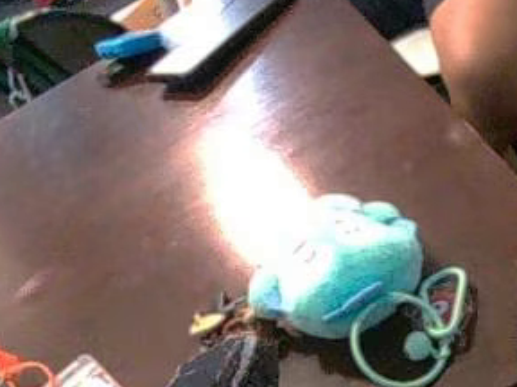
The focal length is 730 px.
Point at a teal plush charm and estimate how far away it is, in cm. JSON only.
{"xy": [356, 251], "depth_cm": 31.2}
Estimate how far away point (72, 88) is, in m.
0.785
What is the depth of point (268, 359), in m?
0.107
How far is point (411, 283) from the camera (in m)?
0.323
